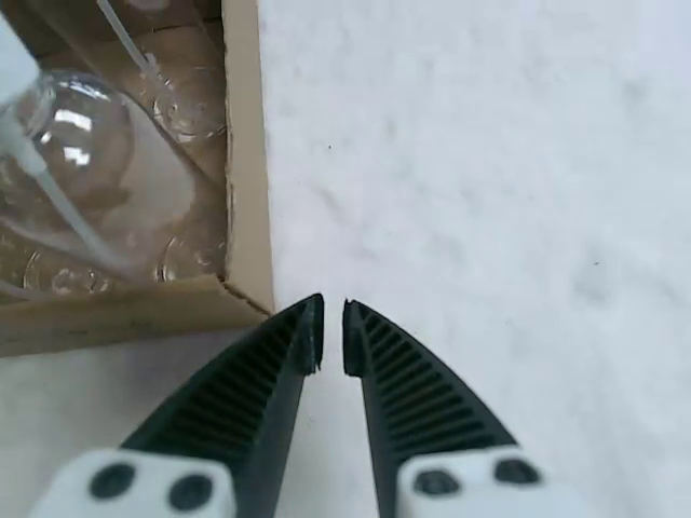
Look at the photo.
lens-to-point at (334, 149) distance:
22.6 cm.
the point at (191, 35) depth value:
24.8 cm.
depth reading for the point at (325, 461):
17.8 cm.
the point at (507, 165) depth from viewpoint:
21.4 cm.
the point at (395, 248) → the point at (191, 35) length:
15.4 cm.
